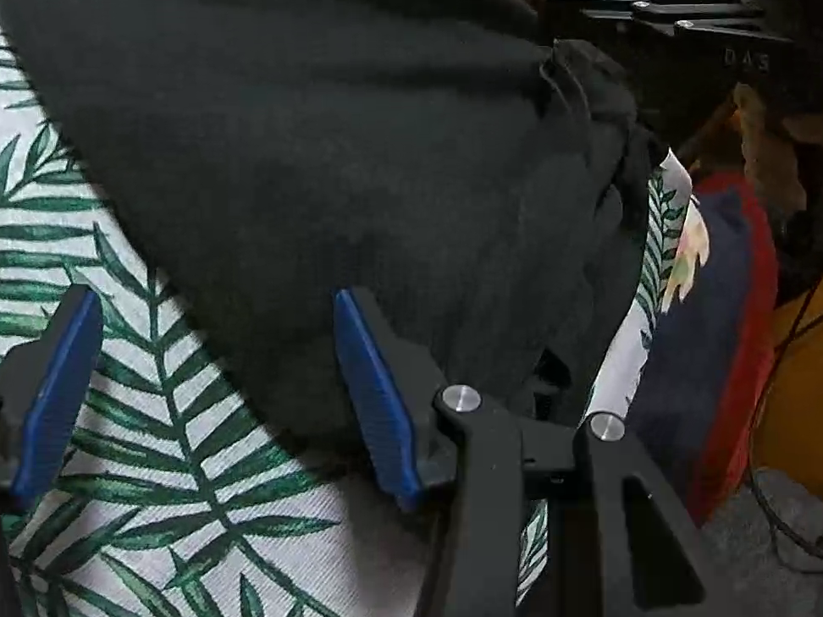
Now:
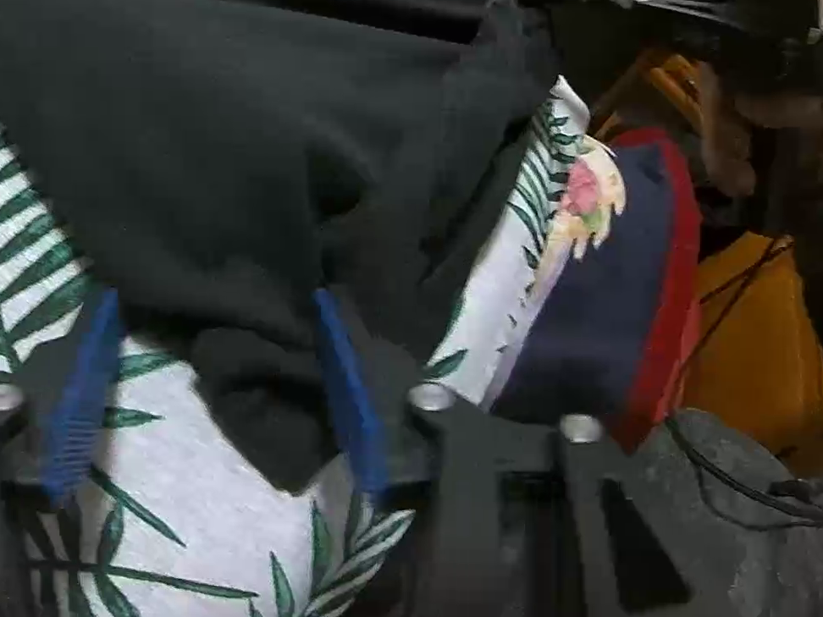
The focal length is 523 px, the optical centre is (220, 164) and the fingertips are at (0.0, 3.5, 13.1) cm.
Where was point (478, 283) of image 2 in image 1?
[603, 374]
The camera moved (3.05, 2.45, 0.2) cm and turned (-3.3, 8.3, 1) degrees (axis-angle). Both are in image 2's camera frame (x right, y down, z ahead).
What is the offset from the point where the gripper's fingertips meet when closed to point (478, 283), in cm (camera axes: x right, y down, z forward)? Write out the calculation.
Match in image 1: (603, 374)
Lens distortion: too large to triangulate
Depth ≈ 16.2 cm
Right of the camera ≈ 8.9 cm
Down from the camera ≈ 4.1 cm
Offset = (right, down, depth) - fingertips = (8.9, 4.1, 16.2) - (0.0, 3.5, 13.1) = (8.9, 0.6, 3.1) cm
Between the fingers? no
